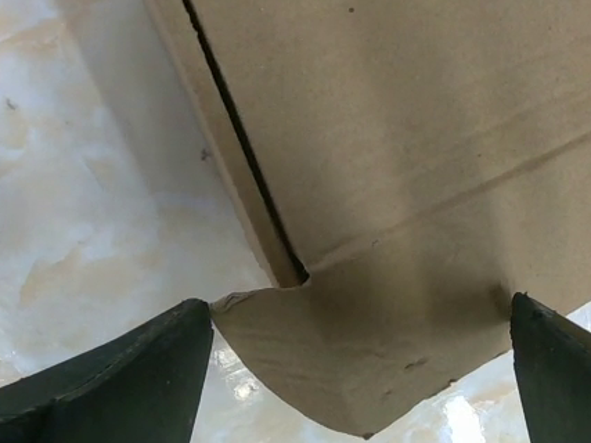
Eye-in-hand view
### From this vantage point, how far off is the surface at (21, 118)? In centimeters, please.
16.2 centimetres

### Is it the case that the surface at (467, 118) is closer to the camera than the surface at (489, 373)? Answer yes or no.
yes

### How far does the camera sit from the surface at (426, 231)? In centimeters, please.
13.2 centimetres

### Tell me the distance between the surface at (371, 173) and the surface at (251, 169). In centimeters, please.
2.8 centimetres

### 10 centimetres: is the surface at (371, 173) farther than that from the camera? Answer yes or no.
yes

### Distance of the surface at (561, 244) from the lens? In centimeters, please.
14.4 centimetres

